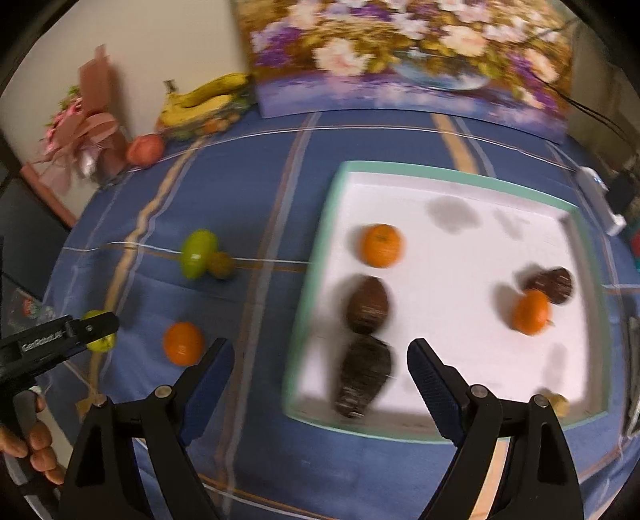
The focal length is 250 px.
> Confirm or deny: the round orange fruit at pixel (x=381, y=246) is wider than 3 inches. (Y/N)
N.
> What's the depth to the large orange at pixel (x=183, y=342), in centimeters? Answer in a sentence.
The large orange at pixel (x=183, y=342) is at a depth of 16.7 centimeters.
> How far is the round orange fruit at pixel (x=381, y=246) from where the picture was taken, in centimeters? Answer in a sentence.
The z-distance from the camera to the round orange fruit at pixel (x=381, y=246) is 17.4 centimeters.
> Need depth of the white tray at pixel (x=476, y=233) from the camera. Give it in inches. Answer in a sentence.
The camera is separated from the white tray at pixel (x=476, y=233) by 7.6 inches.
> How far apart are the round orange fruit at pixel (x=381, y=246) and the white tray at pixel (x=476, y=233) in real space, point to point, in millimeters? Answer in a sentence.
A straight line from the round orange fruit at pixel (x=381, y=246) to the white tray at pixel (x=476, y=233) would be 105 millimeters long.
